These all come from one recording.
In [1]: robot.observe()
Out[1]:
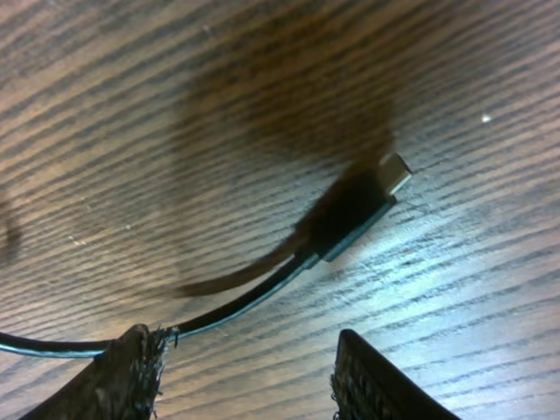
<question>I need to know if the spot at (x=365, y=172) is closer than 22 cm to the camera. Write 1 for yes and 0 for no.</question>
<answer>1</answer>
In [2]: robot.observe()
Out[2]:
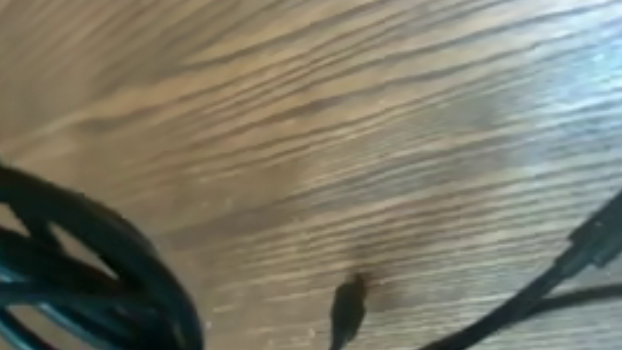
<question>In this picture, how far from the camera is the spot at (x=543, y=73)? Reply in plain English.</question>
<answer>I'd say 28.0 cm.</answer>
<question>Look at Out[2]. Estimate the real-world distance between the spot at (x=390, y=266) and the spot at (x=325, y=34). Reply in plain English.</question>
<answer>About 9.7 cm, straight-line.</answer>
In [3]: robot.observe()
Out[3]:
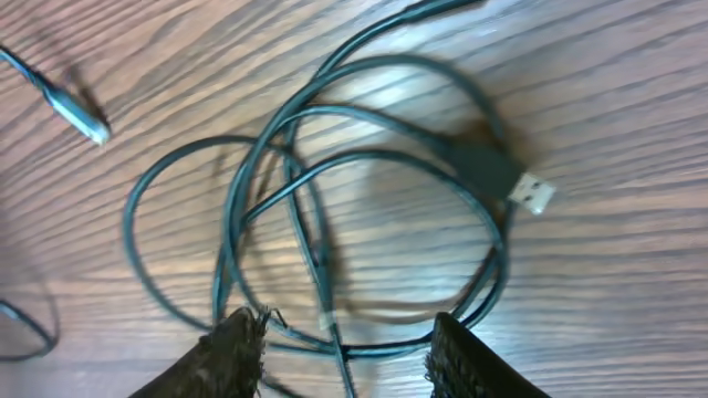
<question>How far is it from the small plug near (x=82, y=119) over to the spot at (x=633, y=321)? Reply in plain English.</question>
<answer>The distance is about 29.3 cm.</answer>
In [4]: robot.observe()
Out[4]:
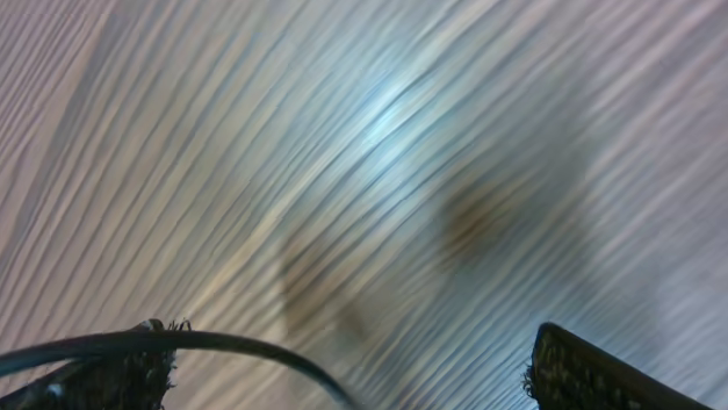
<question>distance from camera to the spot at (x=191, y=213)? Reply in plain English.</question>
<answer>Depth: 17.3 cm.</answer>
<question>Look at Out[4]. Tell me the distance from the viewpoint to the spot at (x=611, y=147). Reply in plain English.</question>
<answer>Roughly 13.7 cm from the viewpoint.</answer>
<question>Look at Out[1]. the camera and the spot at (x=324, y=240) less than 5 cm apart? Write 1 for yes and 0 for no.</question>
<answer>0</answer>
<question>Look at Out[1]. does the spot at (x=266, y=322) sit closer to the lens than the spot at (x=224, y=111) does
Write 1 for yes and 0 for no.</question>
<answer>0</answer>
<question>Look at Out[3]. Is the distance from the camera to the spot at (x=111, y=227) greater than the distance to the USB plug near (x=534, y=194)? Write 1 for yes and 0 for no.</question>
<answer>1</answer>
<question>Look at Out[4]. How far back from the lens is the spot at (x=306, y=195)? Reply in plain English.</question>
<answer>That's 16.1 cm.</answer>
